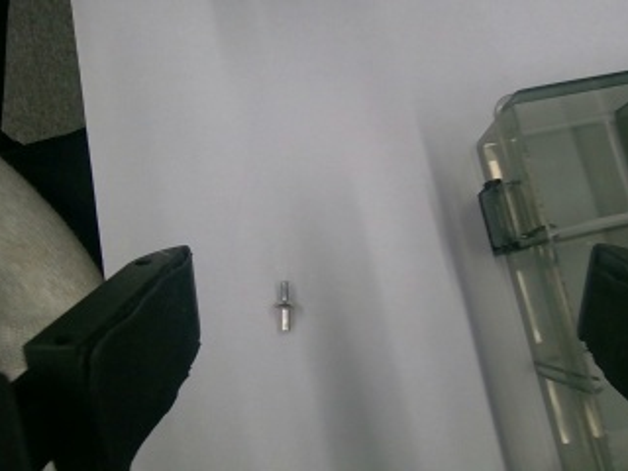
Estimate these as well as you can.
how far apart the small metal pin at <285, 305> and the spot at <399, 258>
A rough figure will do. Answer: ~2 inches
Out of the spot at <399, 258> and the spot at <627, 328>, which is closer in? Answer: the spot at <627, 328>
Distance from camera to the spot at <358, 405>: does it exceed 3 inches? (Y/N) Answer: Y
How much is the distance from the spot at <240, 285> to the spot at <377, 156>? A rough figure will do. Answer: ~3 inches
